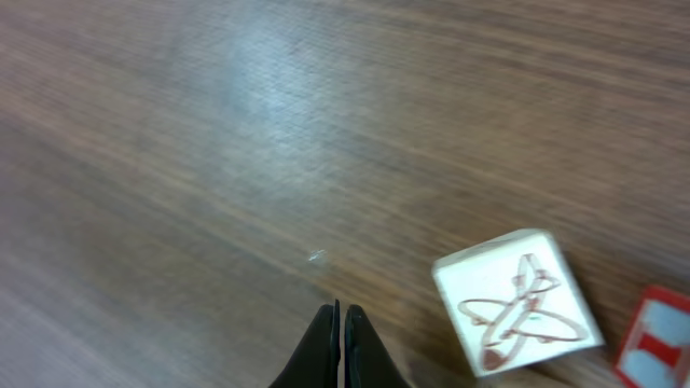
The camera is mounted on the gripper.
The distance between the lens and the spot at pixel (475,119) is 12 cm.
The z-distance from the camera to the spot at pixel (279,41) is 15 cm.
Checking the spot at pixel (60,306) against the spot at pixel (287,322), the one with less depth is the spot at pixel (287,322).
The distance from the camera to the spot at pixel (410,362) is 12 cm.
From the camera's viewpoint, the farther of the spot at pixel (163,217) and the spot at pixel (670,245) is the spot at pixel (163,217).
A string stretched from the spot at pixel (670,245) to the spot at pixel (287,322) would measure 13 cm.
The actual distance between the spot at pixel (163,217) and the spot at pixel (279,41) is close to 9 cm.
